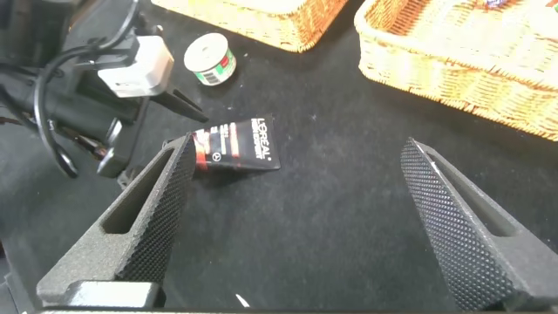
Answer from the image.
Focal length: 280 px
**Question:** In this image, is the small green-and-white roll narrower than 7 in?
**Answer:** Yes

